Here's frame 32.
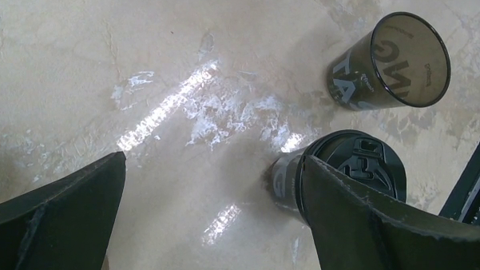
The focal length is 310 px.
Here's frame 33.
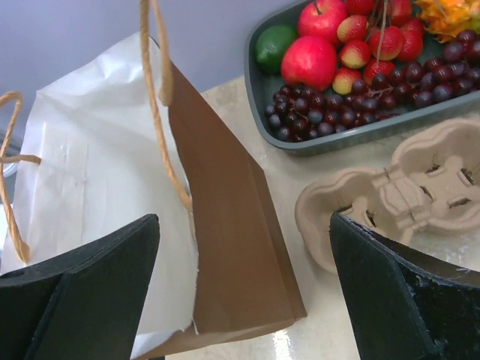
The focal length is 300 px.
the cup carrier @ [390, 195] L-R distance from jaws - right 6 inches
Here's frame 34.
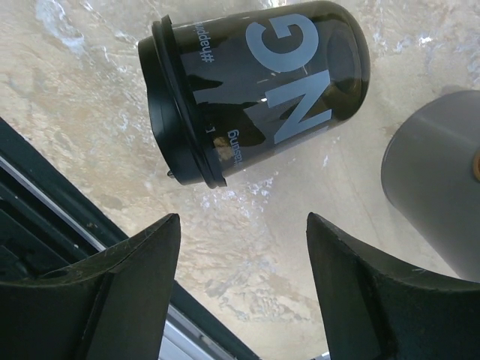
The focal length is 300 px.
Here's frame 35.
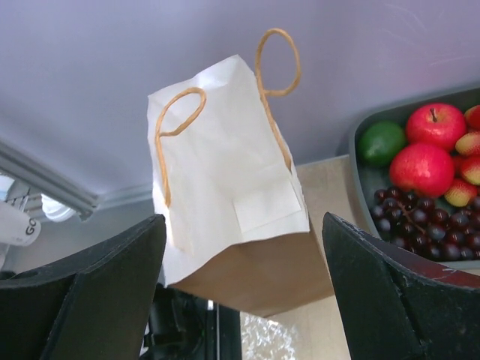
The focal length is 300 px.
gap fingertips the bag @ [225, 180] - 12 inches
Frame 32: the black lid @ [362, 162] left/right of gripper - right
